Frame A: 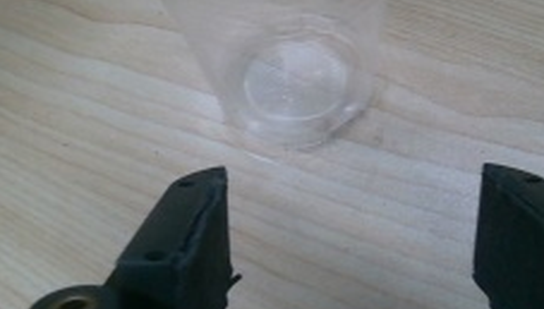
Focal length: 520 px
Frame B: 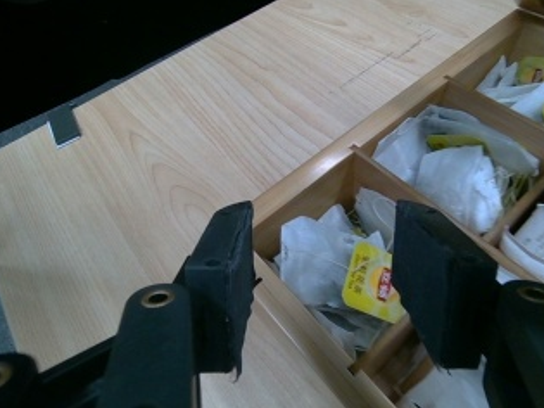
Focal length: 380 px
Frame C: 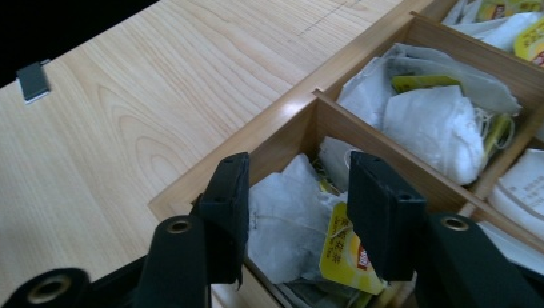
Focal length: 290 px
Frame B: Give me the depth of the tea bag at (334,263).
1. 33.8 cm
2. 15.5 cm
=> 2
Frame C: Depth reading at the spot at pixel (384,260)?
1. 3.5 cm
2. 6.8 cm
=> 2
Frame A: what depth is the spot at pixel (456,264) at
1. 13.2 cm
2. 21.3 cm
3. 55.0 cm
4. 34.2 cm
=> 1
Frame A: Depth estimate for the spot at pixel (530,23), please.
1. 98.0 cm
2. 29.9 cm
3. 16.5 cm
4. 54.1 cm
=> 3
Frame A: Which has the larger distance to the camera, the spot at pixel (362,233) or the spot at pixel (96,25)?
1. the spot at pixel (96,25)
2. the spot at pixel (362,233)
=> 1
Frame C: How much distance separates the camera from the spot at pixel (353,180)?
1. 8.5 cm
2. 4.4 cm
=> 1
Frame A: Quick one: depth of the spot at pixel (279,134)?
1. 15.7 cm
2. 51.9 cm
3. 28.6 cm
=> 1
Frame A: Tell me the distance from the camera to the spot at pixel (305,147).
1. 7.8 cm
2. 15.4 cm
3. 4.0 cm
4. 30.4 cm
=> 2
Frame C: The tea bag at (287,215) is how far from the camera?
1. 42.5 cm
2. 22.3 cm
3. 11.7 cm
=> 3
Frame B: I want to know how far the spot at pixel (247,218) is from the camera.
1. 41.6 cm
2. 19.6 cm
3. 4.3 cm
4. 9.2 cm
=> 4
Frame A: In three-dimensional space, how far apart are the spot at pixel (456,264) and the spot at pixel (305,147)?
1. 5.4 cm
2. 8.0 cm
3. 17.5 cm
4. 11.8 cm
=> 1
